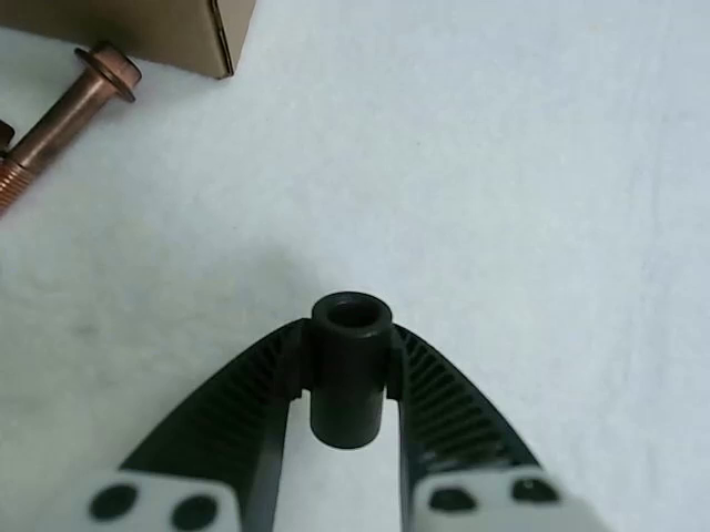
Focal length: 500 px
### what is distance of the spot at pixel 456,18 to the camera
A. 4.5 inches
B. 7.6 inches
B

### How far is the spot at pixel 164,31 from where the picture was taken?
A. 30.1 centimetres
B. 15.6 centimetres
B

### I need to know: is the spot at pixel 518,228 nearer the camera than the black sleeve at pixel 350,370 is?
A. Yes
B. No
B

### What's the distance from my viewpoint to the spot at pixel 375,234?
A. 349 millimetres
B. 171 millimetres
B

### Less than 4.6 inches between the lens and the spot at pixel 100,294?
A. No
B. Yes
A

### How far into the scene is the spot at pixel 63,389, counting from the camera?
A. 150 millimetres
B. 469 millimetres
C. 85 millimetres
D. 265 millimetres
A

